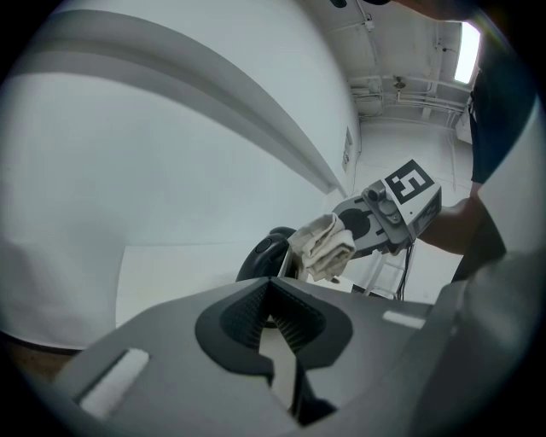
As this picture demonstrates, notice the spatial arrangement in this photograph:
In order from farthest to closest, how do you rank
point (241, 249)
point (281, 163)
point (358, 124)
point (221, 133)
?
point (358, 124)
point (281, 163)
point (241, 249)
point (221, 133)

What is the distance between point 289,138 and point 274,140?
11.7cm

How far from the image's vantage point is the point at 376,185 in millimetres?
158

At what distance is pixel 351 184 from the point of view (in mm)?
1779

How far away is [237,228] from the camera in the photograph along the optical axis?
26.22 inches

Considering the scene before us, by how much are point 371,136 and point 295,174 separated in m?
1.981

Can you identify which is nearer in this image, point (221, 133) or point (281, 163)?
point (221, 133)

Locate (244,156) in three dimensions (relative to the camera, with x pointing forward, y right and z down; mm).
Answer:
(570, -127, -286)

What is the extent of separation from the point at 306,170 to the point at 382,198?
0.924 metres

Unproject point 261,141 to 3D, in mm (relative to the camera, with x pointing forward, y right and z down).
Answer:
(611, -51, -393)

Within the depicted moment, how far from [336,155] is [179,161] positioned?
1197 mm

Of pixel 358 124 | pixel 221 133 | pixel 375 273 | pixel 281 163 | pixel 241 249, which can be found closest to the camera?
pixel 221 133

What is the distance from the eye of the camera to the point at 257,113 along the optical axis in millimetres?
537

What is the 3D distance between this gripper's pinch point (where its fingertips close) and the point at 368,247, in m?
0.141

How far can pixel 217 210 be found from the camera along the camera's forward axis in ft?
1.811

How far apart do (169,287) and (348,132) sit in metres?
1.998

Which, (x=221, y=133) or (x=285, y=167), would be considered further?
(x=285, y=167)

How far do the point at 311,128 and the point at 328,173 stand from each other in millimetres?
580

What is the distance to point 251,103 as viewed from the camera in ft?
1.528

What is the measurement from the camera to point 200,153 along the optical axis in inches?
16.80

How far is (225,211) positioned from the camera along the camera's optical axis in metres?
0.587

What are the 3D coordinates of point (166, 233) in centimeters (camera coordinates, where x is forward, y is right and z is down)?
(41.6, -40.2, 6.4)

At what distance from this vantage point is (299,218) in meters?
1.124

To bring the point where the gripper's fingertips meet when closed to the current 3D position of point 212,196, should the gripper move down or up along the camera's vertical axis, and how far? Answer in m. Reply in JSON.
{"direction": "up", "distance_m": 0.140}

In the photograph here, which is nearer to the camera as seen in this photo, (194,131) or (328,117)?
(194,131)

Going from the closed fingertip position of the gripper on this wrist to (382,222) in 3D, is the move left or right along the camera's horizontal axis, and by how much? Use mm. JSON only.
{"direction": "right", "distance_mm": 154}

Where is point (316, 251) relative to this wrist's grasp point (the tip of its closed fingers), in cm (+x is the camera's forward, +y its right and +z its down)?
(5.7, 5.4, -0.6)
